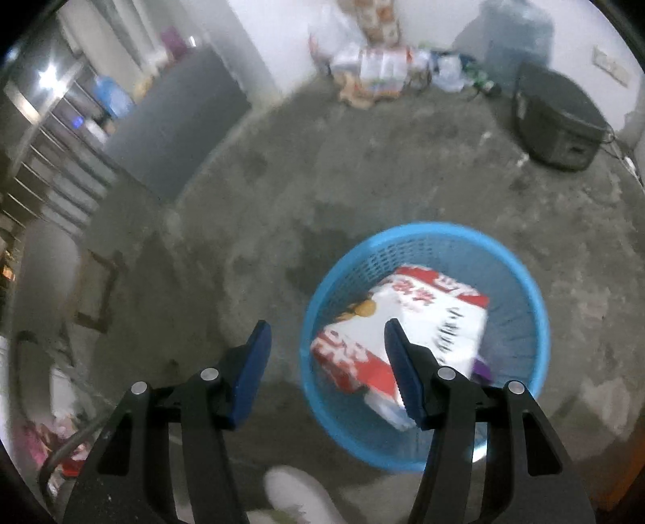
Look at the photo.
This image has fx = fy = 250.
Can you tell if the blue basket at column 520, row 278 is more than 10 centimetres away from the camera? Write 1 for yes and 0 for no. 1
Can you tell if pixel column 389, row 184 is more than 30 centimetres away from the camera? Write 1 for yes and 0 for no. 1
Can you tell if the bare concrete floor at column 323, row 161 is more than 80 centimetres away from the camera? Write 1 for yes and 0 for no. 0
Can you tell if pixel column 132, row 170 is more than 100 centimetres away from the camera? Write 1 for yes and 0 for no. 0
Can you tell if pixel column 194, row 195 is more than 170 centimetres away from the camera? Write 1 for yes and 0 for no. 0
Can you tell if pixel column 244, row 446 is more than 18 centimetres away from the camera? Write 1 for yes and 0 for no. 1
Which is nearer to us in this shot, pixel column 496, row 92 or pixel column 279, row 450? pixel column 279, row 450
